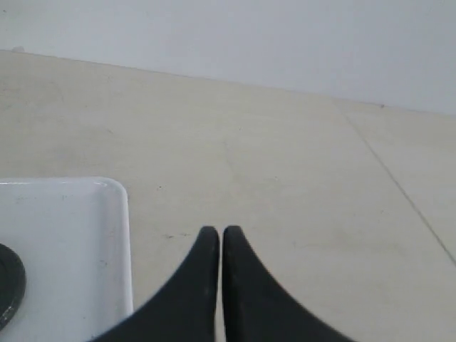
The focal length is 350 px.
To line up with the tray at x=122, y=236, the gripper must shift left.
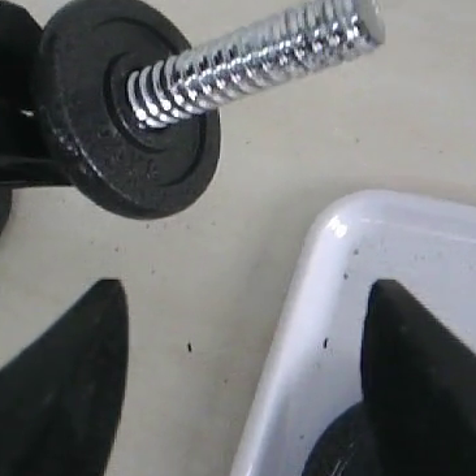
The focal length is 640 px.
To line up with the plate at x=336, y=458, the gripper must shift right.
